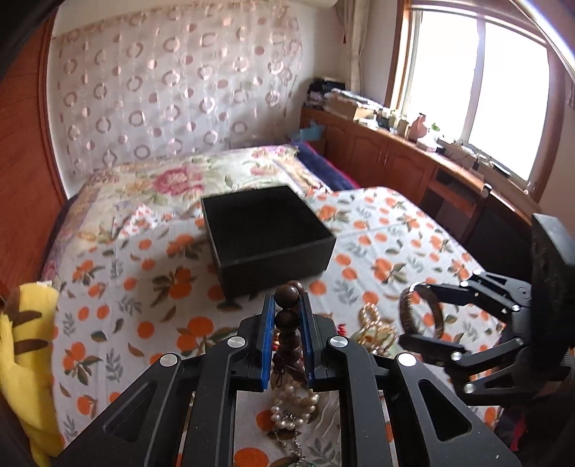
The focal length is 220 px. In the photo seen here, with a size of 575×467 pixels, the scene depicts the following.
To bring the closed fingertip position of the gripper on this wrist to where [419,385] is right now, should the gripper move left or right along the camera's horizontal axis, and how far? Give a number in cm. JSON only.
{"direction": "right", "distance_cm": 4.3}

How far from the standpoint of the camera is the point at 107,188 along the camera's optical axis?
82.8 centimetres

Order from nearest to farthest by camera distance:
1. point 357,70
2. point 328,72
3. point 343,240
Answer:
point 343,240, point 357,70, point 328,72

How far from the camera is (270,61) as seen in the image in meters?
1.505

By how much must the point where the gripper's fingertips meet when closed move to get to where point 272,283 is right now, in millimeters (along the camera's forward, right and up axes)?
(108, -15, -7)

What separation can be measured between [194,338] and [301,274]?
0.135 meters

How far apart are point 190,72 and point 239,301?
198.9cm

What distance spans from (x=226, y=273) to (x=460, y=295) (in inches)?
8.69

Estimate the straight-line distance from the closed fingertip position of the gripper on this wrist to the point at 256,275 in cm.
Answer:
9.2

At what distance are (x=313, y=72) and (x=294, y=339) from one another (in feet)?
8.060

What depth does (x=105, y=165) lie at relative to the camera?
138.7 centimetres

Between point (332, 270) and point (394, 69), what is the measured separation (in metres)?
2.086

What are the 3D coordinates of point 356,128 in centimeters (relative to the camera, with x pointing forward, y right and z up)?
(151.5, 54.4, 91.7)

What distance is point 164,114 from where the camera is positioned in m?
1.434

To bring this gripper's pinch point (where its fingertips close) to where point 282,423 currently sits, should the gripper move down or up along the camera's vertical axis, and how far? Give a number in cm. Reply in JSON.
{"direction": "down", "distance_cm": 11.1}

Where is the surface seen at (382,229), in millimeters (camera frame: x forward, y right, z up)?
(357, 163, 27)

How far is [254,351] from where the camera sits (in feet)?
0.252

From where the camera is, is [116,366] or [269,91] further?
[269,91]

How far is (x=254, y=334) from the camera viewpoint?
0.087 meters

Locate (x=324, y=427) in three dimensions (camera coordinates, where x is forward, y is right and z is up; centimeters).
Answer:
(13.9, 3.2, -15.6)

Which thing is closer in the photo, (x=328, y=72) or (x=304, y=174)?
(x=304, y=174)

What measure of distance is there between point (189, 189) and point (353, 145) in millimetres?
1311

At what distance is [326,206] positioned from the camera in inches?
15.17

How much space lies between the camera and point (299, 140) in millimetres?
1760

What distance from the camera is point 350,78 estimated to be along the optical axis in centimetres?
162.4

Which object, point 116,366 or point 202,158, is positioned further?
point 202,158

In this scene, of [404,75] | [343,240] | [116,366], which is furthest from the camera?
[404,75]
